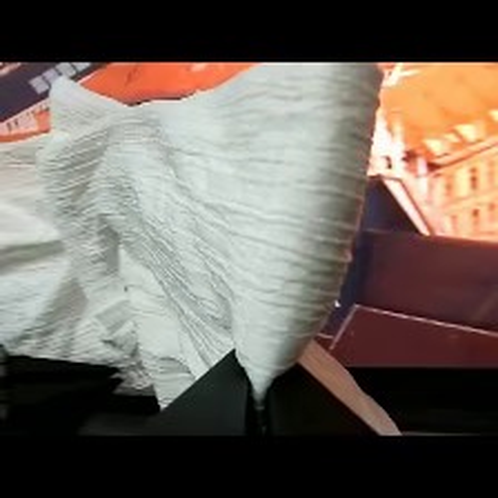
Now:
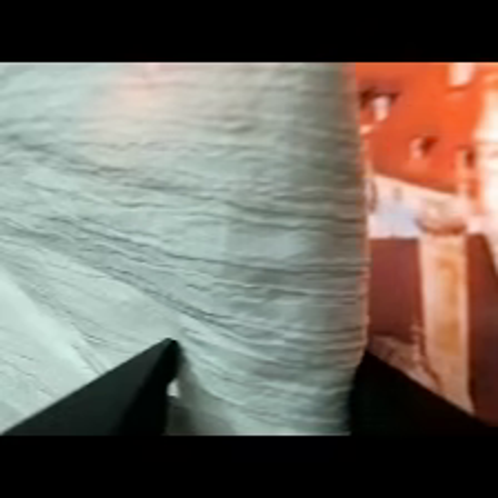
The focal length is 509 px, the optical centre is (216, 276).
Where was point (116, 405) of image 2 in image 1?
on the gripper
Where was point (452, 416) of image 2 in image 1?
on the gripper
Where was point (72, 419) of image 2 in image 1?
on the gripper
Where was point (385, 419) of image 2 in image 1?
on the gripper
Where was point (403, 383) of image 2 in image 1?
on the gripper
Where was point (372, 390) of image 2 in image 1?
on the gripper
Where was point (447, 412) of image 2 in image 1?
on the gripper
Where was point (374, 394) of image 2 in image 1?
on the gripper
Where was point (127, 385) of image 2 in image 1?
on the gripper
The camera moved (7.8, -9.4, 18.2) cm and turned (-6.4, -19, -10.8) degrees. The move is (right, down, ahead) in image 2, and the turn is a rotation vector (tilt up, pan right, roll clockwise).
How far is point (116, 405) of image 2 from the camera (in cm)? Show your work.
In image 1: it moves with the camera, so can't triangulate
Depth by eye ≈ 11.8 cm
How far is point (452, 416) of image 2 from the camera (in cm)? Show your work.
In image 1: it moves with the camera, so can't triangulate
Depth by eye ≈ 11.2 cm
